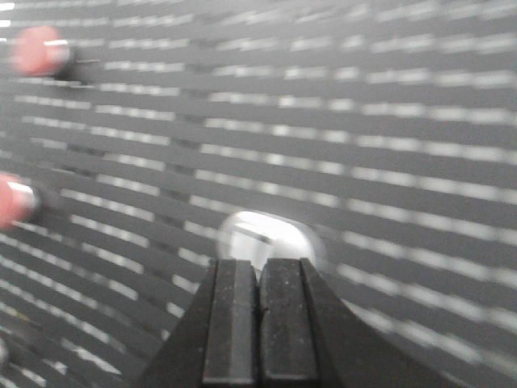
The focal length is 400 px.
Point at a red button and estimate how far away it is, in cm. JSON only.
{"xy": [42, 52], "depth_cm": 26.7}
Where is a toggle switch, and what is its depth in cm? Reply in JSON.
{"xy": [20, 202], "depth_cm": 28.3}
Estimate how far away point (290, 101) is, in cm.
19.9
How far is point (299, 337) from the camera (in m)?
0.082
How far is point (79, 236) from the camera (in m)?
0.267
